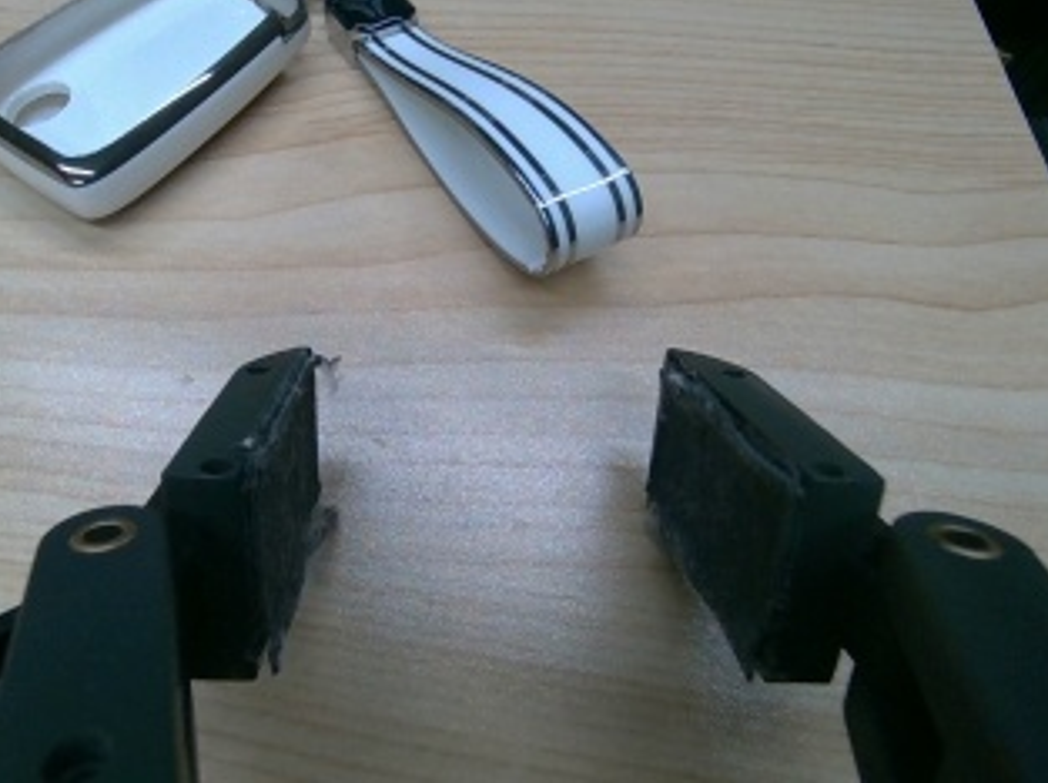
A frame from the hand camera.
Operator: In which direction, left or right, would the key fob travel across the frame if it were brought toward the middle?
Robot: Right.
Operator: If the left half of the photo were blacked out, could you still see the key fob?
Robot: No.
